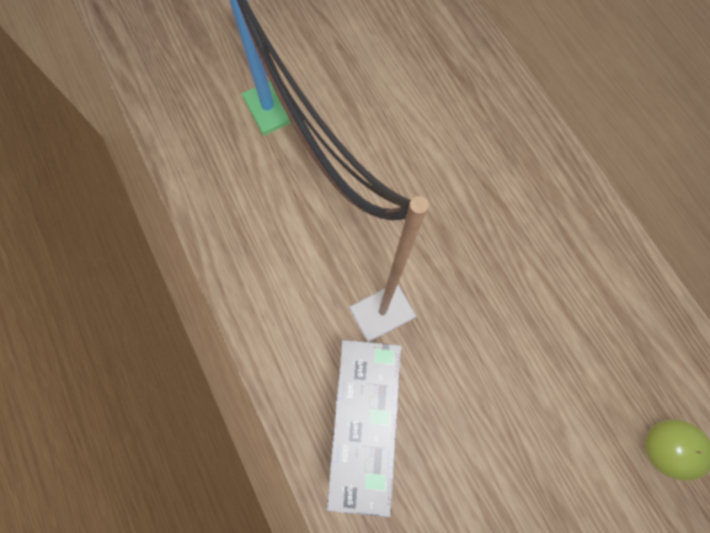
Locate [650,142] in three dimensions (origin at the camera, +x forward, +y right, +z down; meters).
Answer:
(1.867, 1.106, -0.466)

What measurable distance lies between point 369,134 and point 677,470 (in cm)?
64.8

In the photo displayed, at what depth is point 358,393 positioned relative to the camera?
500mm

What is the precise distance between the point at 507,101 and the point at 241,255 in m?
0.517

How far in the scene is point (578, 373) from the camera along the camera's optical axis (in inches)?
28.34

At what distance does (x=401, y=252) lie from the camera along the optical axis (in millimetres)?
430

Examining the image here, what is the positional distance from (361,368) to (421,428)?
0.244m

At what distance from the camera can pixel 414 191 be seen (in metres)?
0.797

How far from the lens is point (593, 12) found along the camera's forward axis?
2.026m

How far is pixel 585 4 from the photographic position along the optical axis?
2.038m

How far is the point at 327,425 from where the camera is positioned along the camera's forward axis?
0.696 meters

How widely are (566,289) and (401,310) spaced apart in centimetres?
25.7

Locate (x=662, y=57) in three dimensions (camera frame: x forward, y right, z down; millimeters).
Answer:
(1970, 1212, -825)

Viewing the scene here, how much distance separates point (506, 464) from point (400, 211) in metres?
0.477

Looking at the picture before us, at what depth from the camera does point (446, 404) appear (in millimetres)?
706

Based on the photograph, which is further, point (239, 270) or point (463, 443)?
point (239, 270)

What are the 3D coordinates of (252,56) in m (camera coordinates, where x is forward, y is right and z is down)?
(0.691, -0.144, -0.297)

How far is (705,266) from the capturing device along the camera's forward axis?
1735 millimetres

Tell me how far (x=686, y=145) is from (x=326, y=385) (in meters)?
1.830
